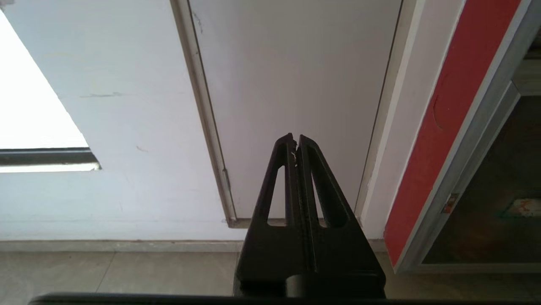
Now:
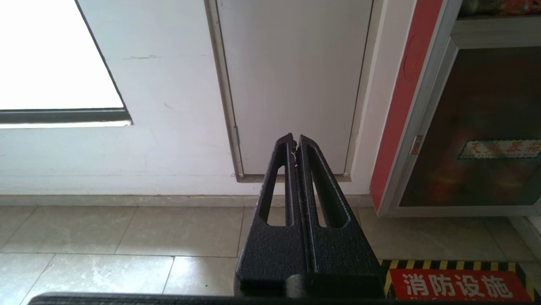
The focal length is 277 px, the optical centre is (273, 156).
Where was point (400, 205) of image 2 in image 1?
[424, 262]
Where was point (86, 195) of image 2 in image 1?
[55, 240]
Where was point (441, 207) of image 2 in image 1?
[473, 264]
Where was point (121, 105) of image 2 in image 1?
[86, 145]
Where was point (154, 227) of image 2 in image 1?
[133, 280]
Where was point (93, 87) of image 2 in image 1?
[51, 125]
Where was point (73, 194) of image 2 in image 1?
[40, 238]
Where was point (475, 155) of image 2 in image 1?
[523, 213]
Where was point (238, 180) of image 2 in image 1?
[230, 225]
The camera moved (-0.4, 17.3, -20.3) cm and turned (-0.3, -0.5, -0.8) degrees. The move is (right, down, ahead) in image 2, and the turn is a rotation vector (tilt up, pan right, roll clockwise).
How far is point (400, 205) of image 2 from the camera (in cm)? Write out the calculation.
In image 1: (424, 262)
Lens distortion: small
Without the rotation = (424, 262) rotated by (0.3, 0.5, 0.8) degrees = (425, 263)
Disparity in y = 263 - 205 = 58 px
Pixels from centre = 263 - 156 = 107 px
Depth = (focal length · move down - pixels from centre · move ahead) / disparity = (277 · 17.3 - 107 · (-20.3)) / 58 = (4792.1 - (-2172.1)) / 58 = 6964.2 / 58 = 120.1 cm
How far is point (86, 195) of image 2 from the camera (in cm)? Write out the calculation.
In image 1: (55, 240)
Lens distortion: small
Without the rotation = (55, 240) rotated by (0.3, 0.5, 0.8) degrees = (58, 235)
Disparity in y = 235 - 195 = 40 px
Pixels from centre = 235 - 156 = 79 px
Depth = (focal length · move down - pixels from centre · move ahead) / disparity = (277 · 17.3 - 79 · (-20.3)) / 40 = (4792.1 - (-1603.7)) / 40 = 6395.8 / 40 = 159.9 cm
